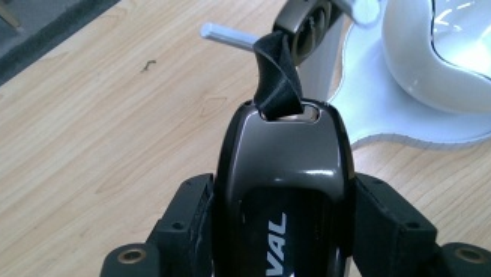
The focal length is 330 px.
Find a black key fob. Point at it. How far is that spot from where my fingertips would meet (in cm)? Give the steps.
Where the fingertips would meet: at (275, 202), depth ≈ 11.4 cm
Black key fob: at (281, 206), depth ≈ 9.2 cm
Ahead = object depth - fingertip depth = 9.2 - 11.4 = -2.2 cm
Right of the fingertips ≈ 0.0 cm
Down from the fingertips ≈ 0.0 cm
Distance = sqrt(ahead^2 + right^2 + down^2) = sqrt((-2.2)^2 + 0.0^2 + 0.0^2) = 2.2 cm
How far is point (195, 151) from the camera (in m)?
0.311
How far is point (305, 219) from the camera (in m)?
0.092
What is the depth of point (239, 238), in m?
0.094
